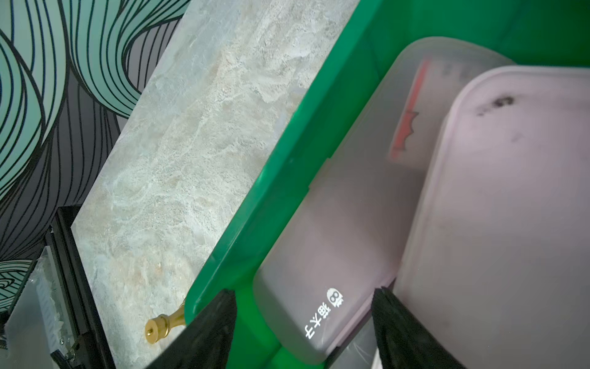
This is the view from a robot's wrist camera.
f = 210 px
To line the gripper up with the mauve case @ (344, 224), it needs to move 3.1 centimeters to the right.
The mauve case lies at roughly 13.8 centimeters from the camera.
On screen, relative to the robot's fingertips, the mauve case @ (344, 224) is higher.
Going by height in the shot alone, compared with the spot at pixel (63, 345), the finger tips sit higher.
